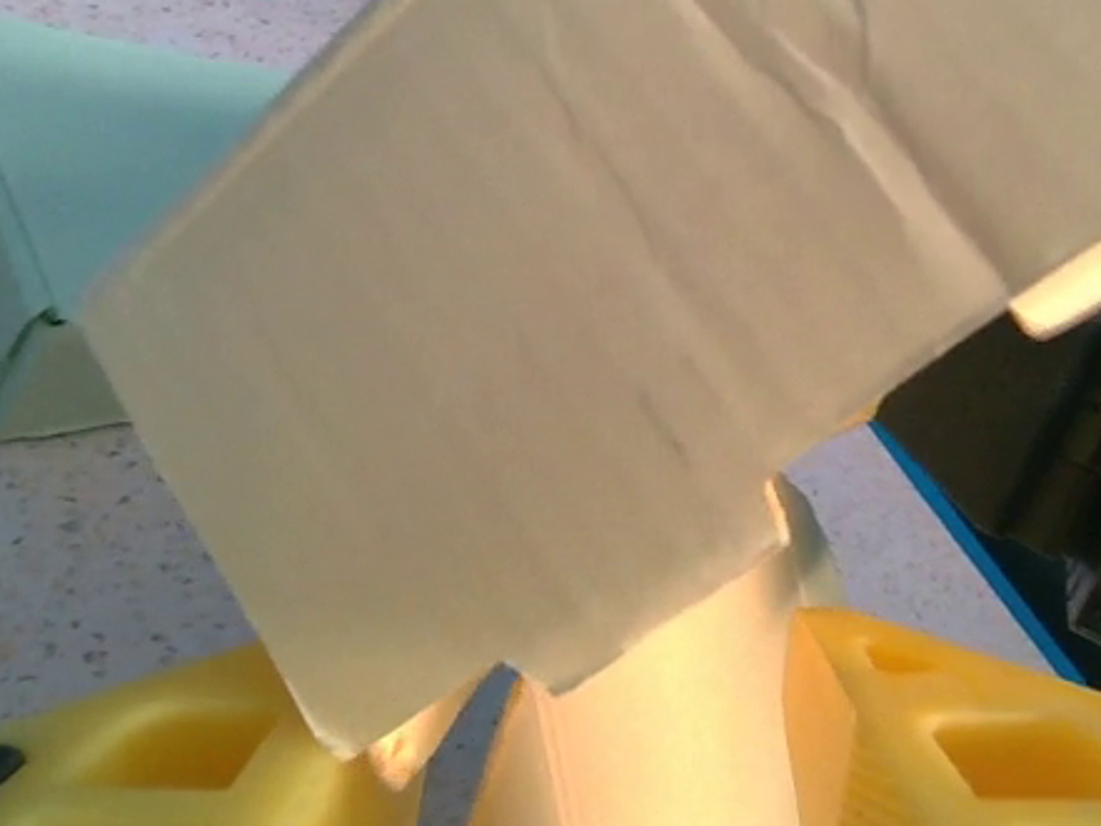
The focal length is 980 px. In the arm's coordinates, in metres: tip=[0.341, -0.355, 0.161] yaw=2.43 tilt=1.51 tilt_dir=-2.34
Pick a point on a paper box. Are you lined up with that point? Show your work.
Paper box: pixel (877, 26)
Spot straight below the gripper: below the picture
Error right in the picture ≈ -0.028 m
Error up in the picture ≈ -0.006 m (measured parallel to the ground, though from here the point appears above the landing spot)
Picture right, in the arm's axes = (cos(yaw), sin(yaw)) = (cos(2.43), sin(2.43)) = (-0.757, 0.653)
Picture up, in the arm's axes = (-sin(yaw), cos(yaw)) = (-0.653, -0.757)
Move = error right * picture right + error up * picture up = -0.028 * (-0.757, 0.653) + (-0.006) * (-0.653, -0.757) = (0.025, -0.014) m
Goal = tip + move = (0.341, -0.355) + (0.025, -0.014) = (0.366, -0.369) m
Distance to move = sqrt(0.025^2 + (-0.014)^2) = 0.029 m
Lined up (within 0.02 m)? 0.029 >= 0.02, so no
